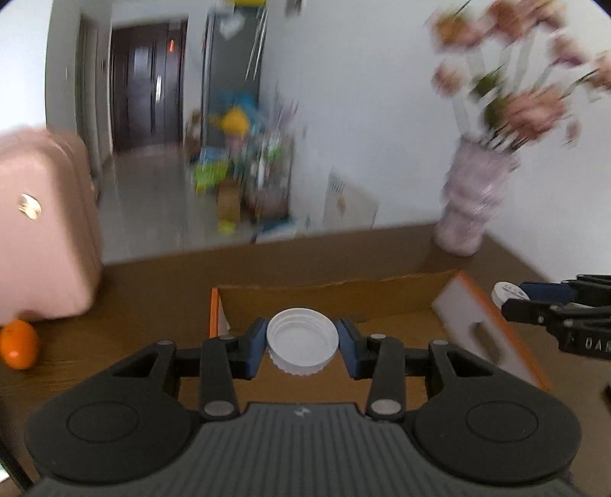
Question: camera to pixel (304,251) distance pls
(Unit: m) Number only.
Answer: 0.492

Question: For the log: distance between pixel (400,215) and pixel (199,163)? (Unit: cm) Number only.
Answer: 208.4

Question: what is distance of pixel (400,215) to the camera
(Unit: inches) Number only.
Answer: 41.8

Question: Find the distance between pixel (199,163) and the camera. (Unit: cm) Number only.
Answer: 246.5

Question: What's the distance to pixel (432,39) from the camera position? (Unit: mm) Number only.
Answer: 697

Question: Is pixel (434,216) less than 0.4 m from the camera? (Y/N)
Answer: N

